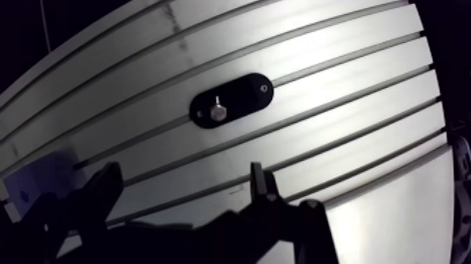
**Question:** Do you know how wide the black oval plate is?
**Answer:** Approx. 0.043 m

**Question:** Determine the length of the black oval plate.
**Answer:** Approx. 0.104 m

